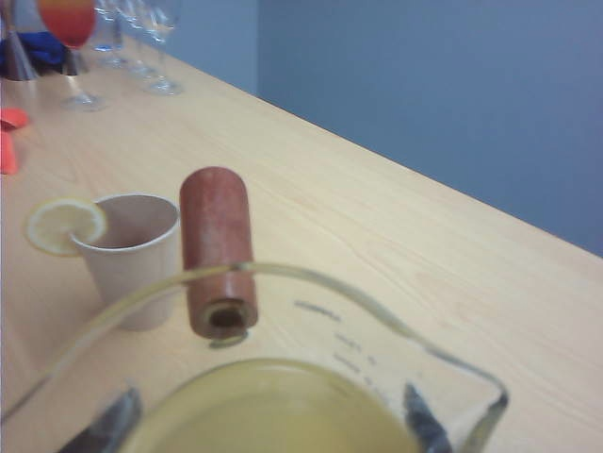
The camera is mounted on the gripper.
By my estimate, the spot at pixel x=486, y=171 is 154.0 centimetres from the camera.
By my estimate, the spot at pixel x=248, y=142 is 66.2 centimetres from the camera.
By my estimate, the spot at pixel x=136, y=181 is 54.0 centimetres from the camera.
